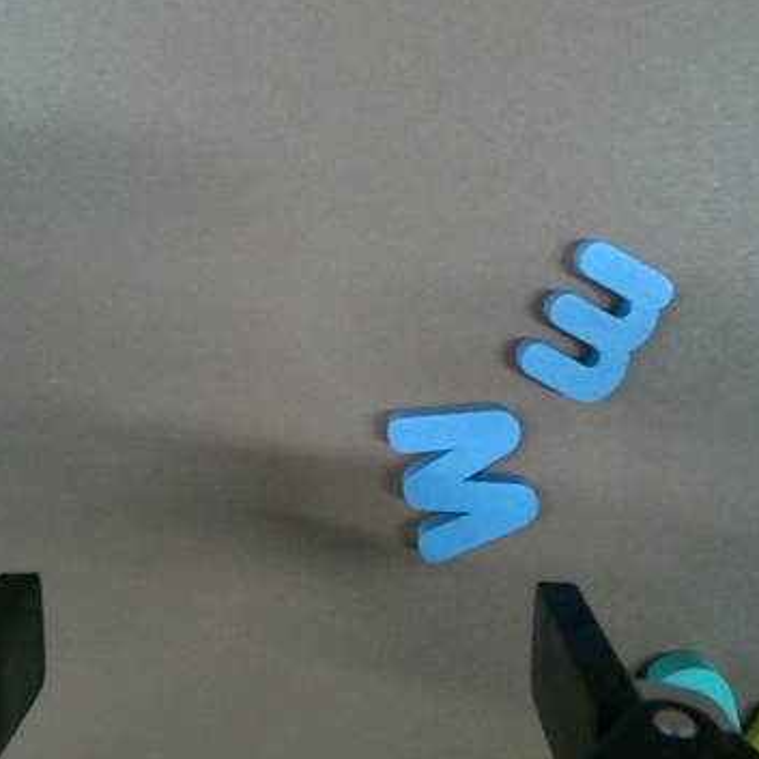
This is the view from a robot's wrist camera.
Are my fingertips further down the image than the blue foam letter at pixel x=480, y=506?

yes

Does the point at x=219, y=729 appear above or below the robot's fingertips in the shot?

below

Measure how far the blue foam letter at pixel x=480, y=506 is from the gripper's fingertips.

6.3 cm

